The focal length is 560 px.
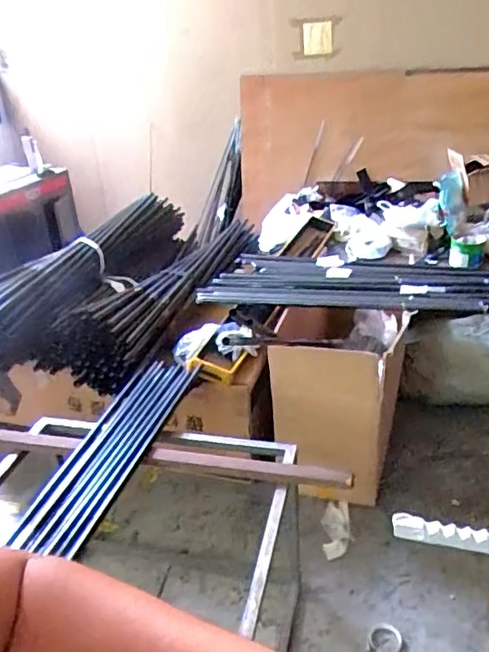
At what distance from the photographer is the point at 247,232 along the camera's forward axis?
2.285 meters

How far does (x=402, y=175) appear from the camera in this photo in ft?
8.541

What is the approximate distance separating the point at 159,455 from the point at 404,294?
35.61 inches

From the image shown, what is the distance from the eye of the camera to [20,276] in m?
1.876

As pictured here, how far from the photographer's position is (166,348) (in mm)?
1667

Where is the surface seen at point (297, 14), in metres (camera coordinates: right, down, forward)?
(0.226, -1.332, 2.396)

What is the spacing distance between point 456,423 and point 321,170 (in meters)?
1.402

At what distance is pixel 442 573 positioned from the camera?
1523 millimetres

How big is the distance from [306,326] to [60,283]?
87.0cm

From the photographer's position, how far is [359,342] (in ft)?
5.838

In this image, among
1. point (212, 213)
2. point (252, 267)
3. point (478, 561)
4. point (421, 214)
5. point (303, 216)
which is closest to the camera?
point (478, 561)

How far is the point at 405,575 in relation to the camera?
5.102 ft

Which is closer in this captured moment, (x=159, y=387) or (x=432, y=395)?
(x=159, y=387)

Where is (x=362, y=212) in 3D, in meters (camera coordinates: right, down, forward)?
(0.500, -0.481, 2.365)

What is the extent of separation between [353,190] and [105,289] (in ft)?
4.425

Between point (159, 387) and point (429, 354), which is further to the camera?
point (429, 354)

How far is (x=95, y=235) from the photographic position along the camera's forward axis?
235.2 centimetres

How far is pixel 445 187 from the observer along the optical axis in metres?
2.233

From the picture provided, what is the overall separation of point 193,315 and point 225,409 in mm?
318

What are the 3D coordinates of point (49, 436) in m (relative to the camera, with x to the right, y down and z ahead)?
(-0.467, 0.265, 1.359)

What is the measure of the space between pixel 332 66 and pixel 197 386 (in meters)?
1.802

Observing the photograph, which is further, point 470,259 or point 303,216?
point 303,216

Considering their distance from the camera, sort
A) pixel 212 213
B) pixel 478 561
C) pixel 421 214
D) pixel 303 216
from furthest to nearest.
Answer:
pixel 212 213
pixel 303 216
pixel 421 214
pixel 478 561
